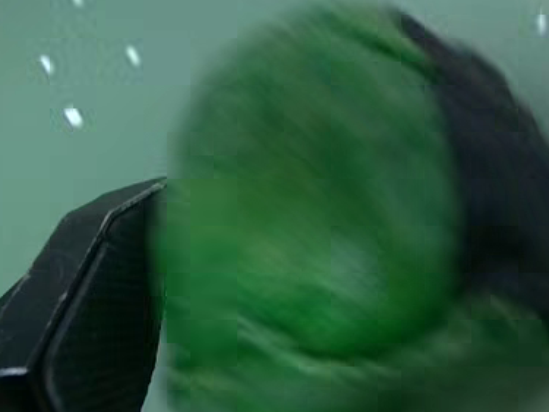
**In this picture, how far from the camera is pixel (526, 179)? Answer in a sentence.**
Pixel (526, 179) has a depth from the camera of 0.073 m.

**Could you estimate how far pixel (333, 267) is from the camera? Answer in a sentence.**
The picture puts pixel (333, 267) at a depth of 0.065 m.

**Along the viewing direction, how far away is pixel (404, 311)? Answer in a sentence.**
In camera coordinates, pixel (404, 311) has a depth of 0.063 m.

